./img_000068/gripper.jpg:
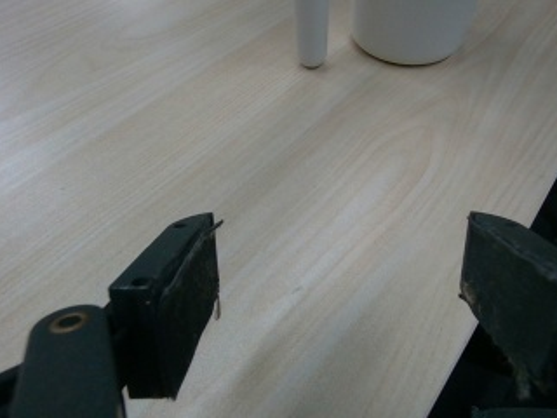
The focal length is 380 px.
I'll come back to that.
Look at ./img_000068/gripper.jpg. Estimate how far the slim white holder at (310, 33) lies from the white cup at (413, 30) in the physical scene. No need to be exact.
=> roughly 0.06 m
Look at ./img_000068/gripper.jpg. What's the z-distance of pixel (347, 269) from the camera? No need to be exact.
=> roughly 0.15 m
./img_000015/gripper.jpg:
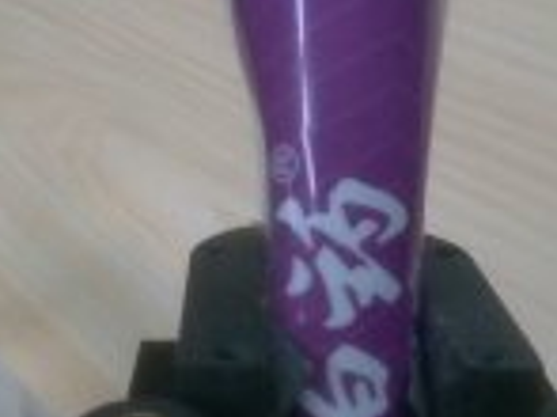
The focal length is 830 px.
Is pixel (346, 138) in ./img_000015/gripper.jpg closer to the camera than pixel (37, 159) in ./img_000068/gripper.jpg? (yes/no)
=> yes
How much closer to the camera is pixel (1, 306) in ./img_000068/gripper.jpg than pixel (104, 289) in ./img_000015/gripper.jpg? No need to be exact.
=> 0.14 m
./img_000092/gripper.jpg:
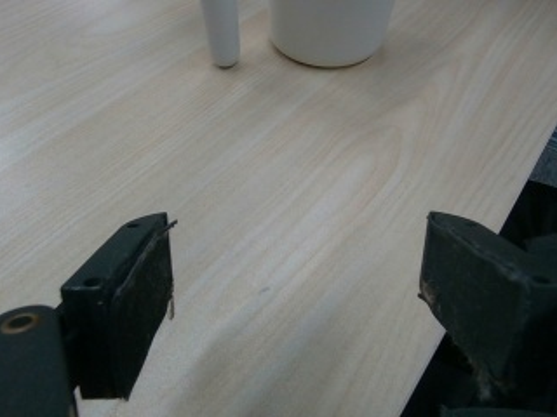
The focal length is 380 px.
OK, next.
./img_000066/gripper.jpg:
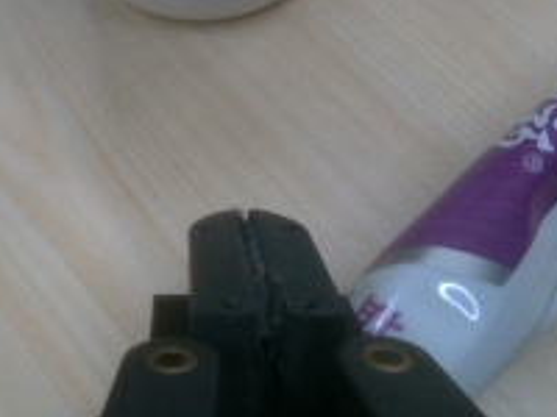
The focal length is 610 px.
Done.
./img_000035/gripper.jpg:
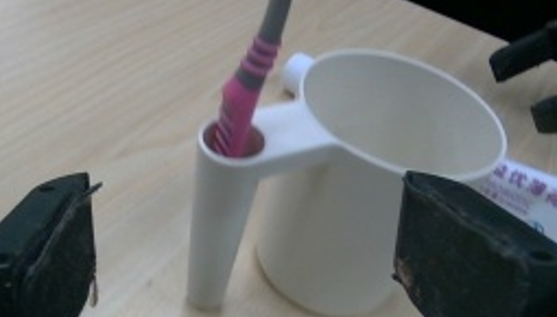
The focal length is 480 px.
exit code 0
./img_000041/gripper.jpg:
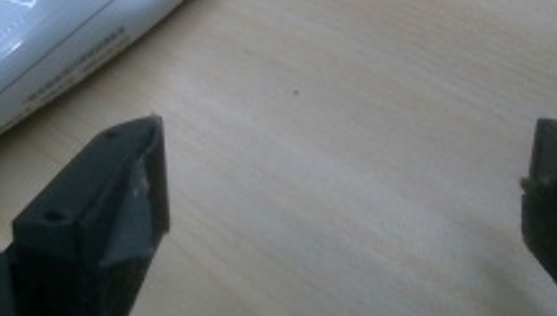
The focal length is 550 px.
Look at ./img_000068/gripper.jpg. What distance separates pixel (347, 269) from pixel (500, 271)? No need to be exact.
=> roughly 0.07 m
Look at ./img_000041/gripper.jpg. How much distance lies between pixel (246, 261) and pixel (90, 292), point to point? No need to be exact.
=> roughly 0.06 m
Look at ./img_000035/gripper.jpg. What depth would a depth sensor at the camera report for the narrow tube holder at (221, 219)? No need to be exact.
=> roughly 0.16 m
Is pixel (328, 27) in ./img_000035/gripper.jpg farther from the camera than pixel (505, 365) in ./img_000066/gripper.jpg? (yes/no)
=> yes
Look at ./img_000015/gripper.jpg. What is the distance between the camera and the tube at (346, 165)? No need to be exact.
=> roughly 0.08 m
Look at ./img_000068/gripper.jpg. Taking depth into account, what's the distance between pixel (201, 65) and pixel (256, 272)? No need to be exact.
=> roughly 0.14 m
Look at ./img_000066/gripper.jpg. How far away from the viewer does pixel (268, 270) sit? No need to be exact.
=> roughly 0.08 m
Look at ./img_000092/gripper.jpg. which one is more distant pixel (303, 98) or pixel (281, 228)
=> pixel (303, 98)
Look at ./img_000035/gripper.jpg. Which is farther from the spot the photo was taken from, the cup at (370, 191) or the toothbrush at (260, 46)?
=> the cup
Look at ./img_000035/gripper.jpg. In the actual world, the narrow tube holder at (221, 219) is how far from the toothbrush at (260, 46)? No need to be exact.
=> roughly 0.06 m
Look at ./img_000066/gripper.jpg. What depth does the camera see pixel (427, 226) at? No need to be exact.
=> roughly 0.11 m
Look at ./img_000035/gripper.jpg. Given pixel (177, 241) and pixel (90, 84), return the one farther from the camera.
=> pixel (90, 84)
